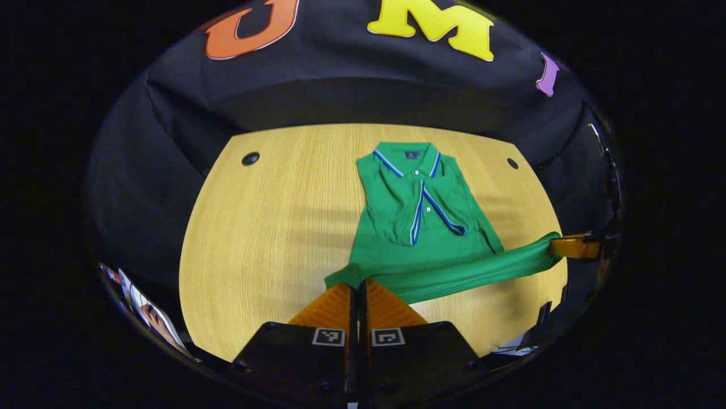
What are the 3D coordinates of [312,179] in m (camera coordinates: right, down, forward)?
(-0.102, -0.069, 0.369)

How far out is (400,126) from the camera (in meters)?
0.486

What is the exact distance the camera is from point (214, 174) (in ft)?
1.235

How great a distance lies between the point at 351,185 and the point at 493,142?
1.864 ft

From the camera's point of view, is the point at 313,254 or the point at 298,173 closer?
the point at 313,254

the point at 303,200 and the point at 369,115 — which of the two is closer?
the point at 303,200

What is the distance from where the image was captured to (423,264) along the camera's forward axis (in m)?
0.275

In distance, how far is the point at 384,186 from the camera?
35.4 centimetres

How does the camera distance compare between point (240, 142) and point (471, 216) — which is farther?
point (240, 142)

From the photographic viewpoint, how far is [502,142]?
0.507 metres

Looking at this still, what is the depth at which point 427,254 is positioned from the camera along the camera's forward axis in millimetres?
284

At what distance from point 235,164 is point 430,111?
0.578 metres

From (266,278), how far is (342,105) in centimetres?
48.9

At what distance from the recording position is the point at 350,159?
1.323 feet

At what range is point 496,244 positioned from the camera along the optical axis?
284mm

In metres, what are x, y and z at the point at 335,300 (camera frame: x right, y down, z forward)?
(-0.017, 0.070, 0.106)

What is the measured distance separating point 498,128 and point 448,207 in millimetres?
470
